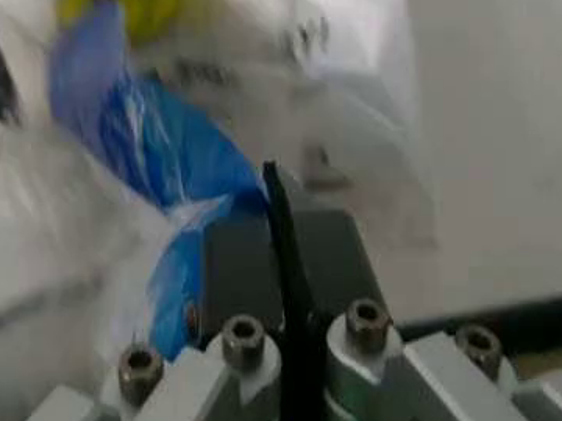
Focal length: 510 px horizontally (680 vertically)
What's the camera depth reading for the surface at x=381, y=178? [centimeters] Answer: 33.5 cm
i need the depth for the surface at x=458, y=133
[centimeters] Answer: 47.9 cm
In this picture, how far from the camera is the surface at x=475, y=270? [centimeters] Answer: 53.6 cm
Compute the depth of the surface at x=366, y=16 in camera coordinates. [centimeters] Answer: 31.8 cm
